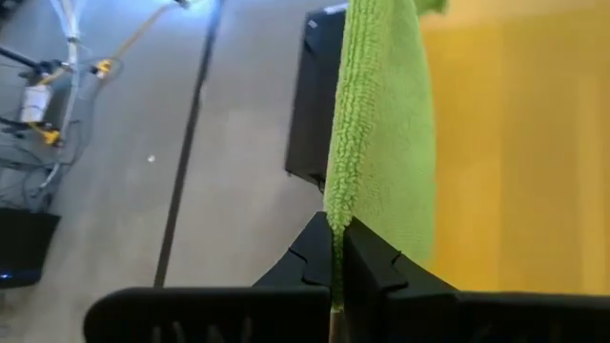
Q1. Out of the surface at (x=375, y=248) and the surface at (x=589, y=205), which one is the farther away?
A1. The surface at (x=589, y=205)

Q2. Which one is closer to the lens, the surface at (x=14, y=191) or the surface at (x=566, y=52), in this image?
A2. The surface at (x=566, y=52)

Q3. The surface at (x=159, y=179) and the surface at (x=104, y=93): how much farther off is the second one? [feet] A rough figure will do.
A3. ~2 feet

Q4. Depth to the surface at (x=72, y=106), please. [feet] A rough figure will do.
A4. ~8 feet

